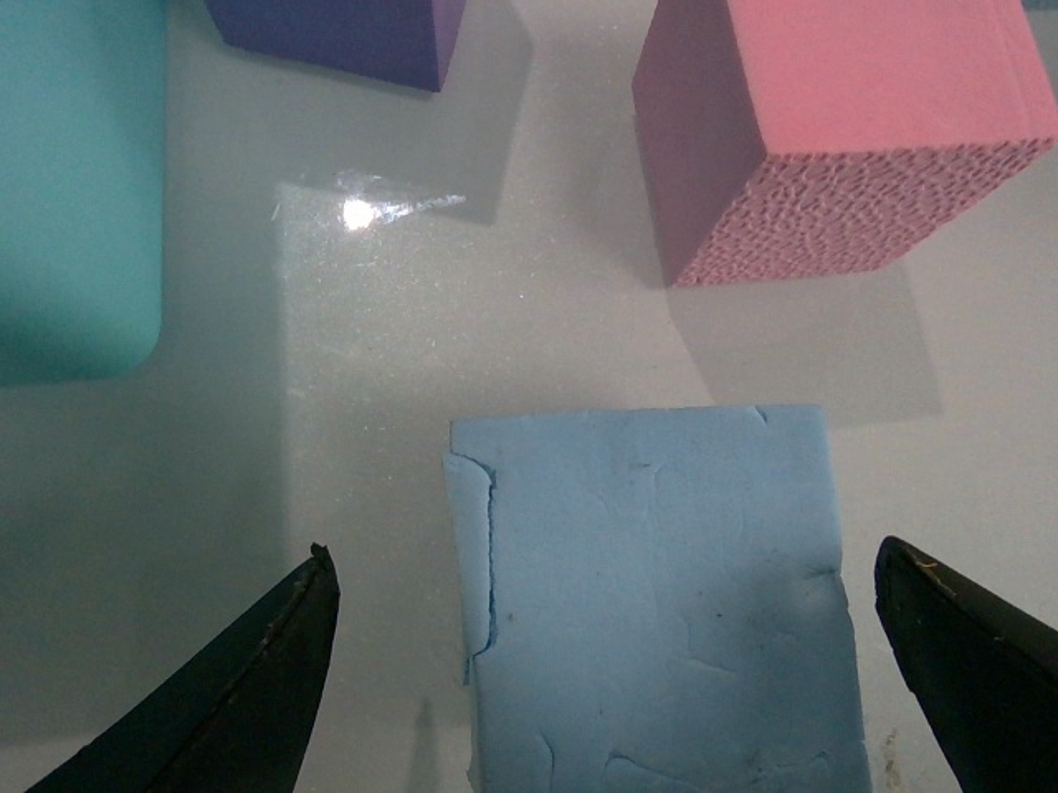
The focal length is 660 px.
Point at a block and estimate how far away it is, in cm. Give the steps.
Position in the image: (658, 628)
Opposite edges: (464, 620), (844, 594)
Size in the image = √((844 − 464)² + (620 − 594)²) = 381 px
True size ≈ 5.5 cm
Distance = focal length × true size ÷ size in the image = 660 × 5.5 ÷ 381 = 9.5 cm
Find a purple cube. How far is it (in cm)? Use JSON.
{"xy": [384, 40], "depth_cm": 16.6}
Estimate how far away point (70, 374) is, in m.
0.14
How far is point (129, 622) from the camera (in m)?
0.15
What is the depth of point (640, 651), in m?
0.09
